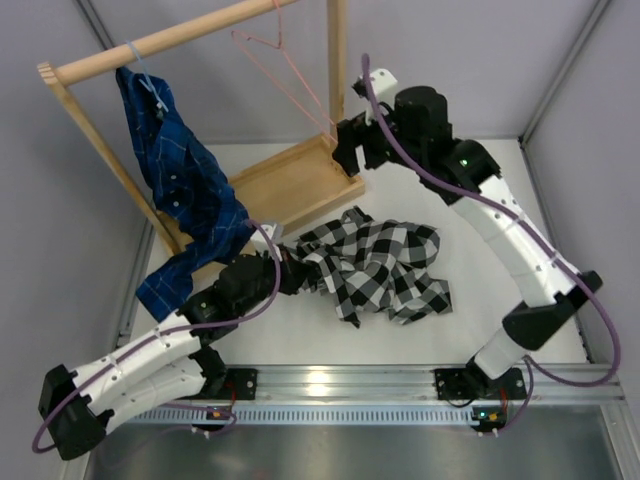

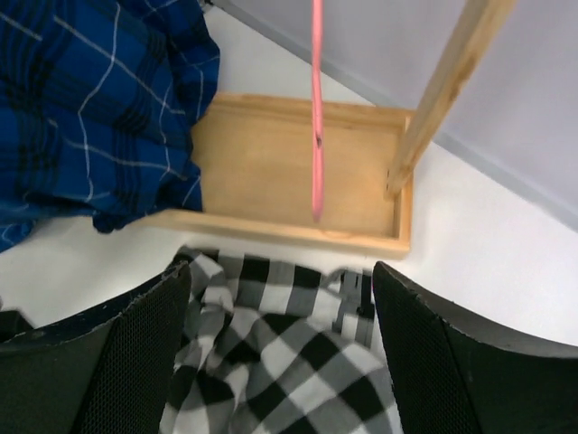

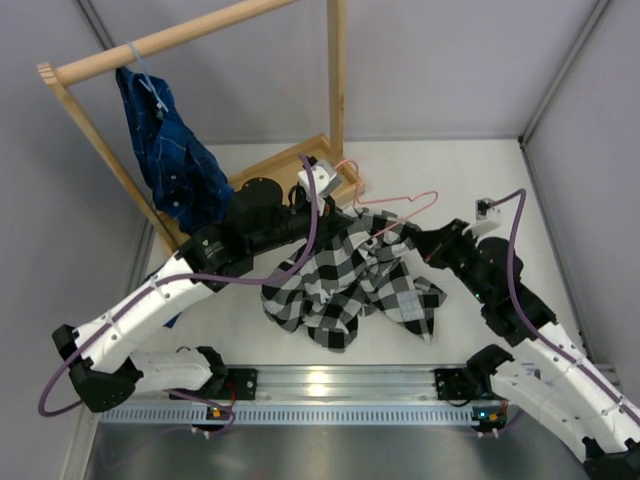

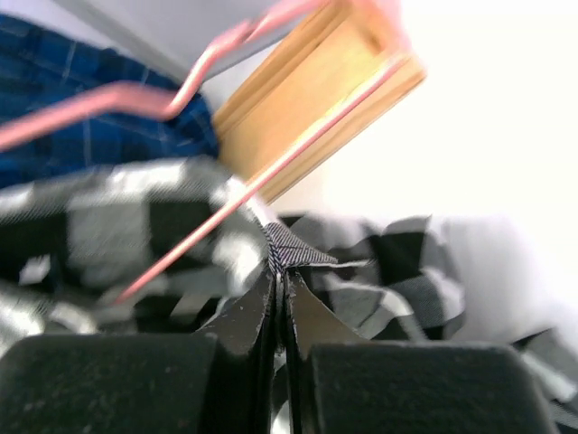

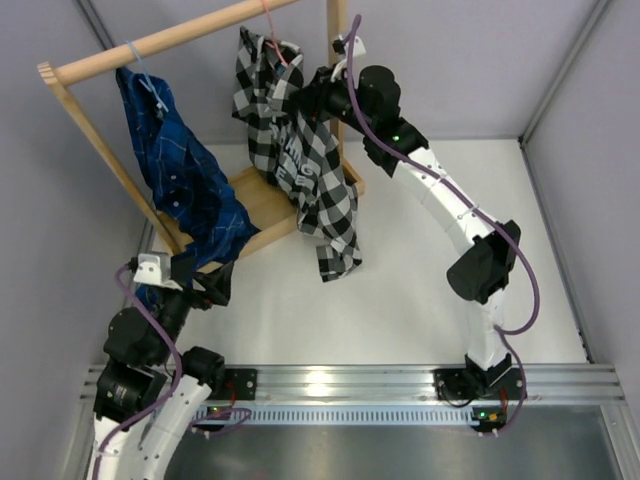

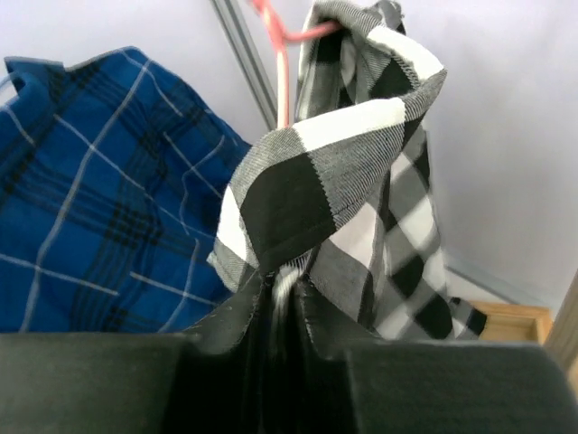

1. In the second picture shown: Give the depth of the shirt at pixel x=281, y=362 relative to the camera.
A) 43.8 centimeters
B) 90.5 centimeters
A) 43.8 centimeters
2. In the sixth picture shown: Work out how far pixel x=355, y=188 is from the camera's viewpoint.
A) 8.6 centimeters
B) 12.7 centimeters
B) 12.7 centimeters
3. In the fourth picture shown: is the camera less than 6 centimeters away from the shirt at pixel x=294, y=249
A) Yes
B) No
B) No
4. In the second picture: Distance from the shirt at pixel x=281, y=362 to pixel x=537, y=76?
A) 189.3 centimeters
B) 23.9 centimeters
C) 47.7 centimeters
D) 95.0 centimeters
C) 47.7 centimeters
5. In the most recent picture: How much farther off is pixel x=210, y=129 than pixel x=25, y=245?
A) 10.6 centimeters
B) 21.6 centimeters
B) 21.6 centimeters
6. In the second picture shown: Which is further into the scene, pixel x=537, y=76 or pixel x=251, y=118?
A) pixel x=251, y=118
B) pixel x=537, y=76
A) pixel x=251, y=118
